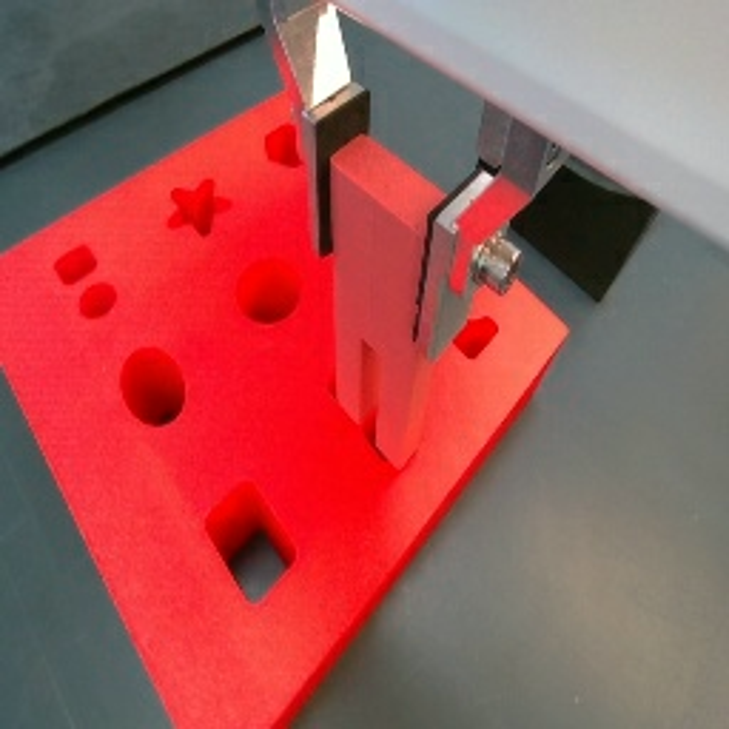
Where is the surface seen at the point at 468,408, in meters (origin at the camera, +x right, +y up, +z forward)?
(0.054, -0.015, 0.215)

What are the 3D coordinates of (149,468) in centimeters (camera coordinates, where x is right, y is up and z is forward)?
(-8.8, -3.2, 19.0)

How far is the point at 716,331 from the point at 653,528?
141 mm

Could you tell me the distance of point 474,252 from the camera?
0.108 m

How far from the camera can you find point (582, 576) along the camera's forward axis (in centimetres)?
23.2

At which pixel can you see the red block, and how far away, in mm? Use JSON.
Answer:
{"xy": [172, 457], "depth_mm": 193}

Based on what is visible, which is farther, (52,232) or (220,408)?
(52,232)

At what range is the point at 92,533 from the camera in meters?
0.177

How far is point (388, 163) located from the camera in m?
0.130

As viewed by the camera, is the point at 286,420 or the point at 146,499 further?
the point at 286,420

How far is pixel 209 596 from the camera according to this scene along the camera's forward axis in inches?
6.70

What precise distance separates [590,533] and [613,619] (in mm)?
33

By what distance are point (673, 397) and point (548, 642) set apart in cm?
15.7

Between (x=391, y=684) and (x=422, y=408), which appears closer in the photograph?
(x=422, y=408)

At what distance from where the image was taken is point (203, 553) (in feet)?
0.580

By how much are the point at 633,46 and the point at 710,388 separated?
0.305 metres

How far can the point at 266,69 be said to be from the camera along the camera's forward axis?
411mm

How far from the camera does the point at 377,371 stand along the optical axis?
18.6 centimetres
